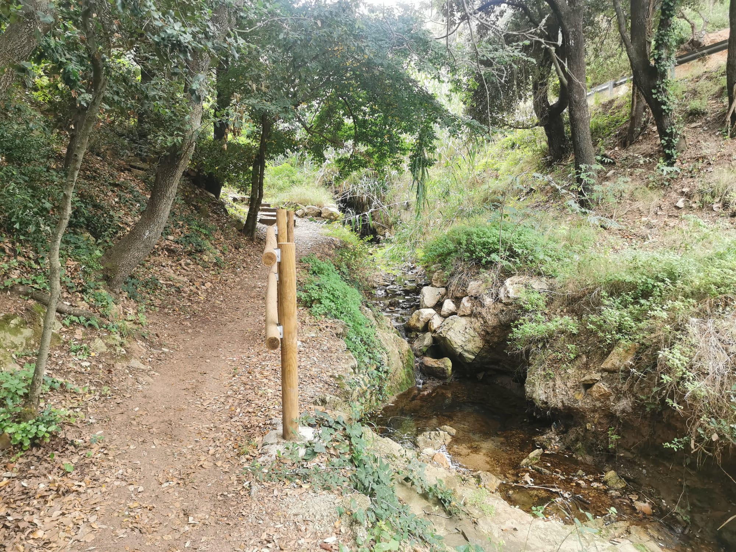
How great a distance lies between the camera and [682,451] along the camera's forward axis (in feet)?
15.8

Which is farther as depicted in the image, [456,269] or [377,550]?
[456,269]

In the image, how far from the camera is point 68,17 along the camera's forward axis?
152 inches

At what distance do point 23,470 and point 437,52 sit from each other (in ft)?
27.5

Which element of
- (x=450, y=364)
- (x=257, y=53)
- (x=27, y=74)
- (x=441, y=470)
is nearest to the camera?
(x=27, y=74)

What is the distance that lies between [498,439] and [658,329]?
2.83m

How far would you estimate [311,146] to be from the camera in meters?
11.4

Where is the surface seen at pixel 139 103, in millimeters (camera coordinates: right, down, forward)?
(-3862, -2918, 6535)

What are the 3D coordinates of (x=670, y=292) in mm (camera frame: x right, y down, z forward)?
(4312, 239, 5520)

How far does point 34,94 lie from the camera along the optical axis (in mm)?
7371

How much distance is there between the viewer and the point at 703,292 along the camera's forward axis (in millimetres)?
5246

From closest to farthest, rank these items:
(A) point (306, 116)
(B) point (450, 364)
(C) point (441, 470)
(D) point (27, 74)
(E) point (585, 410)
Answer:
(D) point (27, 74), (C) point (441, 470), (E) point (585, 410), (B) point (450, 364), (A) point (306, 116)

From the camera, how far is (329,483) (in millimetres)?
3385

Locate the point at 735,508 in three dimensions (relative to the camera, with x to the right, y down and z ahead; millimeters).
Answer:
(4076, 2582, 4293)

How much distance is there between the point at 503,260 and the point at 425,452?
4.44 metres

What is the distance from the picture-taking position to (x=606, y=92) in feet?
43.6

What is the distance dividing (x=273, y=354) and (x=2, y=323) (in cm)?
315

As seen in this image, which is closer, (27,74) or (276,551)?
(276,551)

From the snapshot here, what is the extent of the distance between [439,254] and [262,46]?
5.89 metres

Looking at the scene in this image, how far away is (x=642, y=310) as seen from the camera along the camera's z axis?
5680 millimetres

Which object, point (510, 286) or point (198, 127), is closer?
point (198, 127)

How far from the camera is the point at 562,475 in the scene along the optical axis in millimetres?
5305

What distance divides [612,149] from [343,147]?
7870mm
